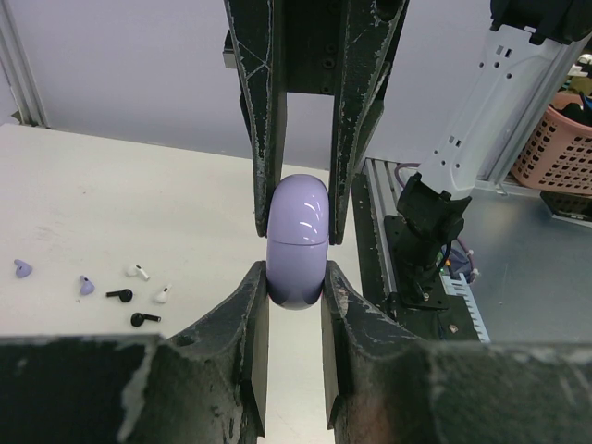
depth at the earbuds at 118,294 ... 44.6 cm
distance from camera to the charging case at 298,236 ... 11.4 cm
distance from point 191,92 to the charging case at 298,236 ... 71.6 cm
